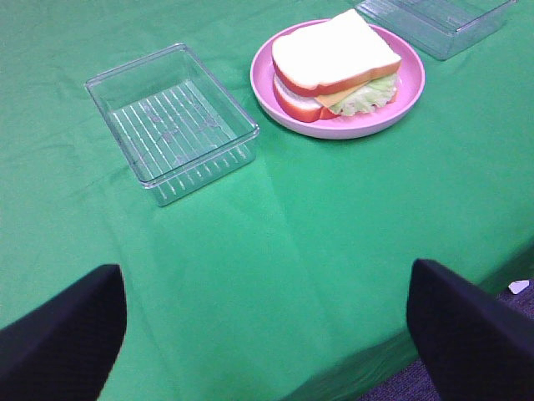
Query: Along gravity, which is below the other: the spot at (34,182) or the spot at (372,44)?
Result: spot at (34,182)
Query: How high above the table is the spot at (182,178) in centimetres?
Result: 2.7
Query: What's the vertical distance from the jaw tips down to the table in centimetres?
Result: 23.9
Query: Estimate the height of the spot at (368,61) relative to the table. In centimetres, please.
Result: 5.7
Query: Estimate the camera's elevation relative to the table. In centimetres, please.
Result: 35.5
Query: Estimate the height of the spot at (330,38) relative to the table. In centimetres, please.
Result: 6.1
